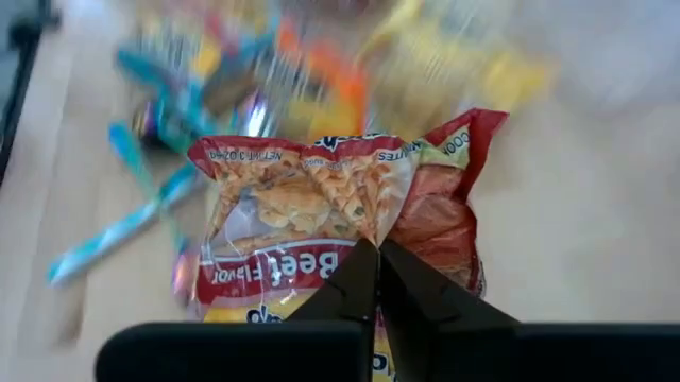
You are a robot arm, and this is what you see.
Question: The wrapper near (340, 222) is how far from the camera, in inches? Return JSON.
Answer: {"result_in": 4.5}

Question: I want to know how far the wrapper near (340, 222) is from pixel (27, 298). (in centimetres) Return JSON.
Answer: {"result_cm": 27.4}

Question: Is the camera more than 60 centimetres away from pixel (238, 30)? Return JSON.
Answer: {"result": false}

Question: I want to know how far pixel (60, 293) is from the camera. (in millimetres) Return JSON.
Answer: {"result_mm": 247}

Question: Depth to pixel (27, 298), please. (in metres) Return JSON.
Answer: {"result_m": 0.248}

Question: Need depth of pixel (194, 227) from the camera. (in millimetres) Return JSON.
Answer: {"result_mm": 259}

